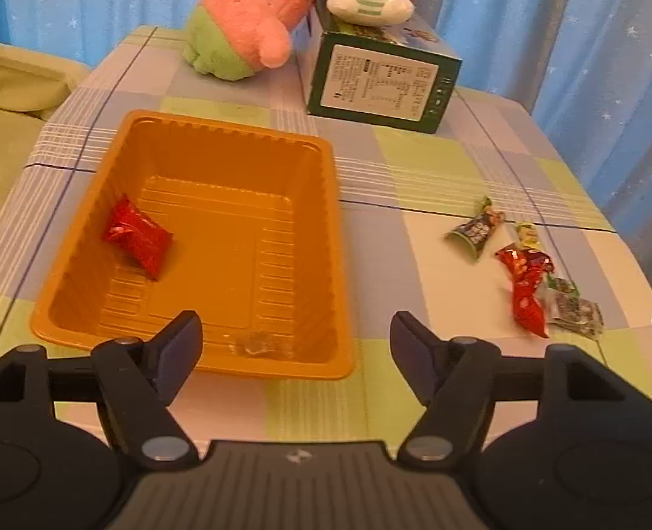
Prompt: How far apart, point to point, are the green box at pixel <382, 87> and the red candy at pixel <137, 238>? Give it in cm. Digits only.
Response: 40.2

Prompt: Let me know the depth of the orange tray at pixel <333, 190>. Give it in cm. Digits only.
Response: 40.8

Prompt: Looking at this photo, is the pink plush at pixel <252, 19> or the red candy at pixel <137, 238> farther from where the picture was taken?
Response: pink plush

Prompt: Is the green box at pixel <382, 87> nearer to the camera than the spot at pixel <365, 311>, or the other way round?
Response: spot at pixel <365, 311>

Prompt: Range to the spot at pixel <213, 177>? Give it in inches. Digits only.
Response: 18.0

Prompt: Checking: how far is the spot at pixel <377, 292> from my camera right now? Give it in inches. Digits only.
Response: 16.8

